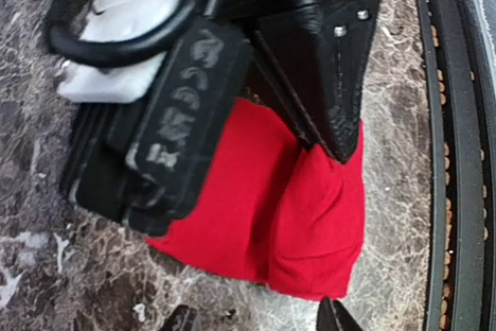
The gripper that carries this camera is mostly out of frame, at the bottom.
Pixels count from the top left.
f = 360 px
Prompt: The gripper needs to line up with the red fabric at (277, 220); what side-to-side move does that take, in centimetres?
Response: Taken left-right from the claw, the red fabric at (277, 220) is located 0.8 centimetres right.

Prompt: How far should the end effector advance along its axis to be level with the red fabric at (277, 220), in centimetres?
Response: In the gripper's forward direction, the gap from the tips to the red fabric at (277, 220) measures 5.3 centimetres.

